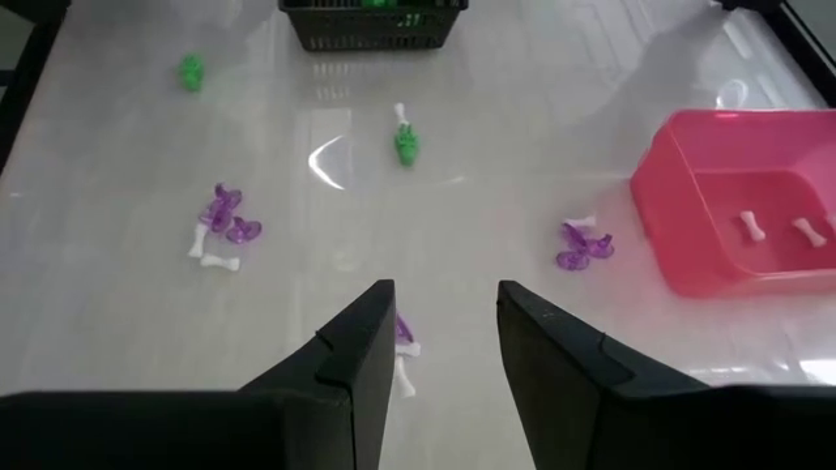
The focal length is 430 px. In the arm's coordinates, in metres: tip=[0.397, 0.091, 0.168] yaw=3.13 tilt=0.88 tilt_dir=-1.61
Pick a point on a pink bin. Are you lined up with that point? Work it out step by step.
Pink bin: at (738, 214)
Spot straight below the gripper: (423, 401)
Gap right in the picture ~ 0.256 m
Gap up in the picture ~ 0.144 m
Picture right, in the arm's axes = (cos(yaw), sin(yaw)) = (cos(3.13), sin(3.13)) = (-1.000, 0.012)
Picture up, in the arm's axes = (-sin(yaw), cos(yaw)) = (-0.012, -1.000)
Move = gap right * picture right + gap up * picture up = 0.256 * (-1.000, 0.012) + 0.144 * (-0.012, -1.000) = (-0.258, -0.141) m
Goal = tip + move = (0.397, 0.091) + (-0.258, -0.141) = (0.139, -0.050) m
Distance to move = sqrt((-0.258)**2 + (-0.141)**2) = 0.294 m
Lined up (within 0.02 m)? 0.294 >= 0.02, so no
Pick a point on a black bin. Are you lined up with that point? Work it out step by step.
Black bin: at (372, 20)
Spot straight below the gripper: (423, 401)
Gap right in the picture ~ -0.044 m
Gap up in the picture ~ 0.293 m
Picture right, in the arm's axes = (cos(yaw), sin(yaw)) = (cos(3.13), sin(3.13)) = (-1.000, 0.012)
Picture up, in the arm's axes = (-sin(yaw), cos(yaw)) = (-0.012, -1.000)
Move = gap right * picture right + gap up * picture up = -0.044 * (-1.000, 0.012) + 0.293 * (-0.012, -1.000) = (0.040, -0.294) m
Goal = tip + move = (0.397, 0.091) + (0.040, -0.294) = (0.437, -0.203) m
Distance to move = sqrt(0.040**2 + (-0.294)**2) = 0.297 m
Lined up (within 0.02 m)? 0.297 >= 0.02, so no
